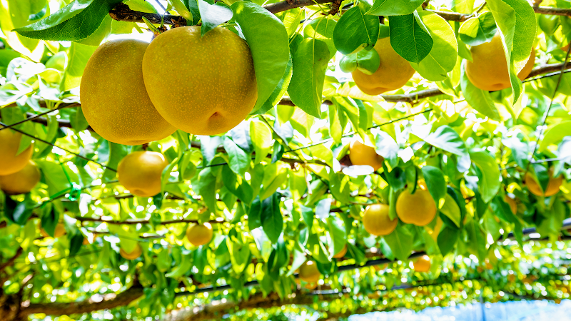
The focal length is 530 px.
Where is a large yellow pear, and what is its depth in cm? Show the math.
Location: (200, 78)
Opposite edges: (148, 47), (251, 110)
Apparent size = sqrt((251 - 148)**2 + (110 - 47)**2) = 121 px
Actual size ~ 11.2 cm
Distance = focal length * actual size / apparent size = 530 * 11.2 / 121 = 49.1 cm
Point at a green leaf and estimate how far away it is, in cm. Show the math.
Location: (309, 75)
Opposite edges: (305, 112), (312, 38)
Apparent size = sqrt((312 - 305)**2 + (112 - 38)**2) = 74 px
Actual size ~ 7.9 cm
Distance = focal length * actual size / apparent size = 530 * 7.9 / 74 = 56.6 cm
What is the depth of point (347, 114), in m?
0.778
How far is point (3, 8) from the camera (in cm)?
64.8
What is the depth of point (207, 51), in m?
0.486
